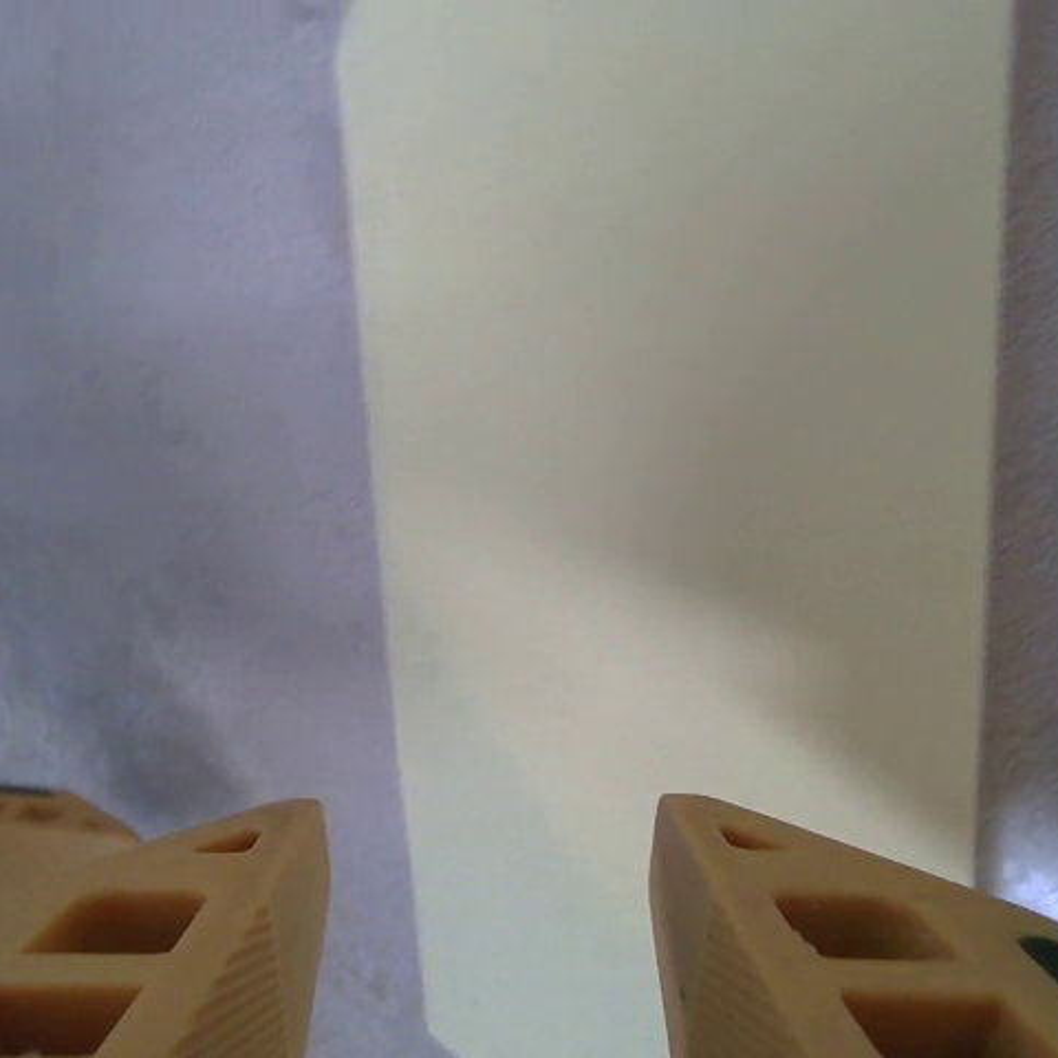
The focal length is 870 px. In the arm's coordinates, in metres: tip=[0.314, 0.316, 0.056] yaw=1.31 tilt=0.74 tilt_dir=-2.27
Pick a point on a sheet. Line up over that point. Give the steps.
Sheet: at (691, 397)
Where the gripper would land: (682, 717)
Offset right in the image ≈ 0.000 m
Offset up in the image ≈ 0.046 m
Image right, in the arm's axes = (cos(yaw), sin(yaw)) = (cos(1.31), sin(1.31)) = (0.258, 0.966)
Image up, in the arm's axes = (-sin(yaw), cos(yaw)) = (-0.966, 0.258)
Move = offset right × image right + offset up × image up = 0.000 × (0.258, 0.966) + 0.046 × (-0.966, 0.258) = (-0.044, 0.012) m
Goal = tip + move = (0.314, 0.316) + (-0.044, 0.012) = (0.270, 0.328) m
Distance to move = √((-0.044)² + 0.012²) = 0.046 m
Lined up before the move (within 0.02 m)? 0.046 ≥ 0.02, so no
